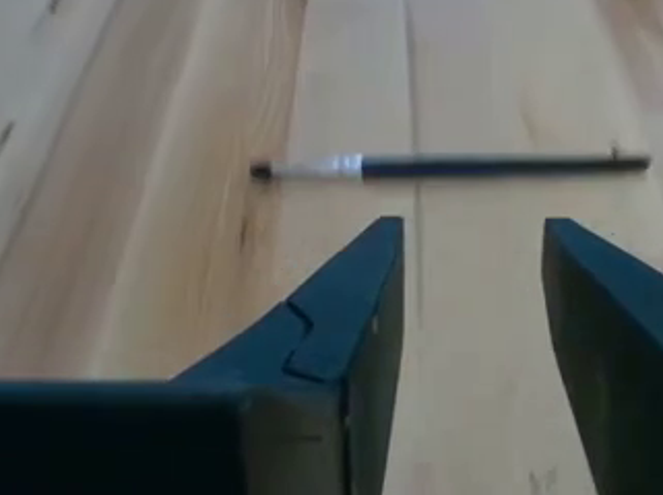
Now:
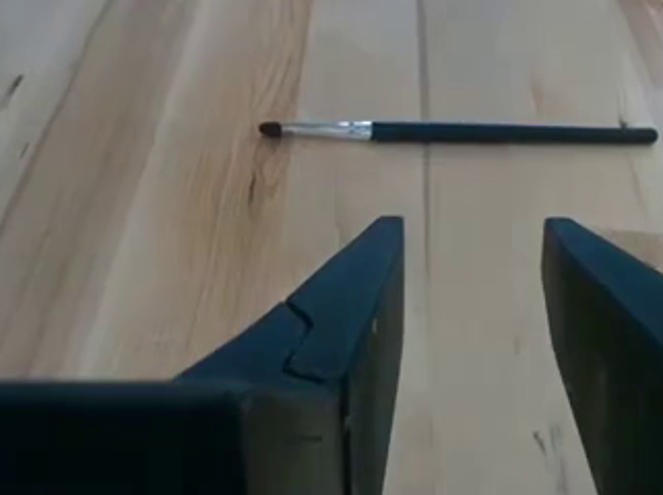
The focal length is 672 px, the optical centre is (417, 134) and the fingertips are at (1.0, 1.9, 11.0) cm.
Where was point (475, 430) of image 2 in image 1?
[471, 473]
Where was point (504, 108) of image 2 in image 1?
[496, 138]
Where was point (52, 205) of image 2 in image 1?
[45, 257]
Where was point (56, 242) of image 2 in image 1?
[47, 299]
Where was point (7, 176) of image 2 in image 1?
out of view
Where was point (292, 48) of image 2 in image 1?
[282, 86]
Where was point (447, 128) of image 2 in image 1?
[438, 162]
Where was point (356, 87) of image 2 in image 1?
[346, 124]
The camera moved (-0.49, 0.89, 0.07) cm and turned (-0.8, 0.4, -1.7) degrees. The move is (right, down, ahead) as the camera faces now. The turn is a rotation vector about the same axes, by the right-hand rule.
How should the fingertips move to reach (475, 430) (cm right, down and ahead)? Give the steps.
In image 1: (471, 473)
Lens distortion: small
Corrected for the turn = (471, 473) rotated by (0.8, -0.4, 1.7) degrees = (456, 463)
Parallax in y = 463 - 430 = 33 px
Pixels from centre = 463 - 134 = 329 px
Depth = (focal length * move down - pixels from centre * move ahead) / parallax = (672 * 0.89 - 329 * 0.07) / 33 = (598.08 - 23.03) / 33 = 575.05 / 33 = 17.4 cm
Right of the camera = (x - centre x) * depth / focal length = (475 - 417) * 17.4 / 672 = 1.5 cm
Down from the camera = (y - centre y) * depth / focal length = (430 - 134) * 17.4 / 672 = 7.7 cm
Offset = (right, down, depth) - fingertips = (1.5, 7.7, 17.4) - (1.0, 1.9, 11.0) = (0.5, 5.8, 6.4) cm
Between the fingers? no
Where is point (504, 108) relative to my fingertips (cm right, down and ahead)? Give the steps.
In image 1: (496, 138)
Lens distortion: small
Corrected for the turn = (496, 138) rotated by (0.8, -0.4, 1.7) degrees = (491, 131)
Parallax in y = 131 - 108 = 23 px
Pixels from centre = 131 - 134 = -3 px
Depth = (focal length * move down - pixels from centre * move ahead) / parallax = (672 * 0.89 - (-3) * 0.07) / 23 = (598.08 - (-0.21)) / 23 = 598.29 / 23 = 26.0 cm
Right of the camera = (x - centre x) * depth / focal length = (504 - 417) * 26.0 / 672 = 3.4 cm
Down from the camera = (y - centre y) * depth / focal length = (108 - 134) * 26.0 / 672 = -1.0 cm
Offset = (right, down, depth) - fingertips = (3.4, -1.0, 26.0) - (1.0, 1.9, 11.0) = (2.4, -2.9, 15.0) cm
Between the fingers? no
